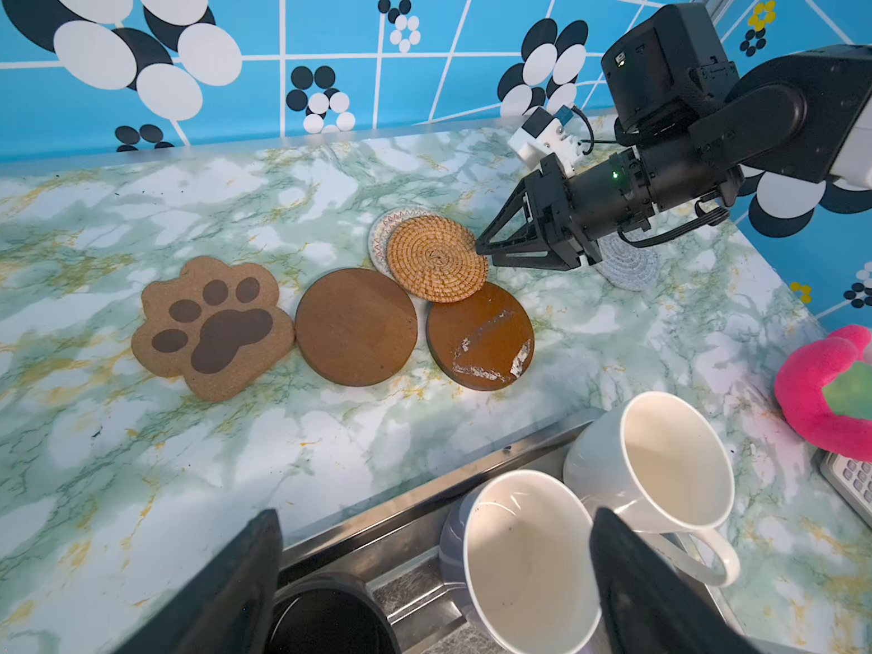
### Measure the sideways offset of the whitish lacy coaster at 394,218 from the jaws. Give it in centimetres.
Left: 3.9 cm.

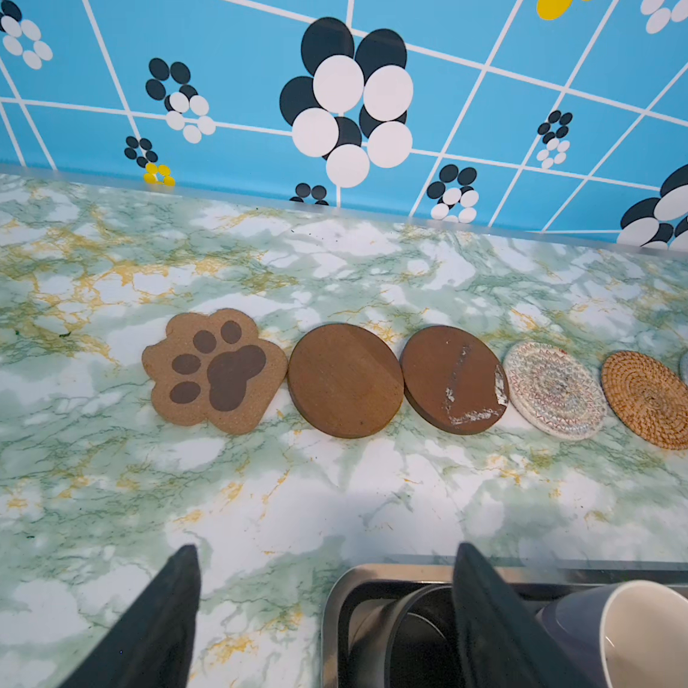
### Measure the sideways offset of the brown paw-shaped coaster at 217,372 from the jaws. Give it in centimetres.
Left: 9.1 cm.

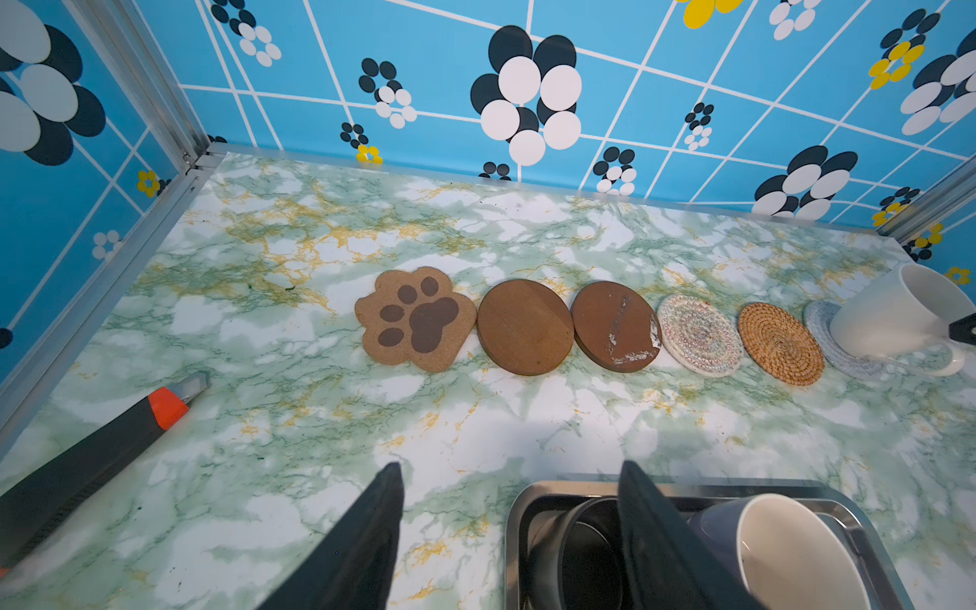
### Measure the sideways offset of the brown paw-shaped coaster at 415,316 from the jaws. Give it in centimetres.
Left: 9.7 cm.

